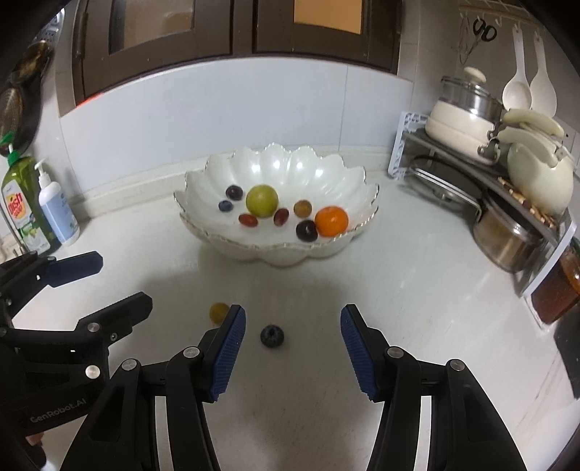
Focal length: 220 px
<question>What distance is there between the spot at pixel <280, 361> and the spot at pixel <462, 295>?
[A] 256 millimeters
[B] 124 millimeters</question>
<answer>[A]</answer>
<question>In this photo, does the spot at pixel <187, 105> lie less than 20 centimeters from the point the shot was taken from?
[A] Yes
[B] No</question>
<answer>[B]</answer>
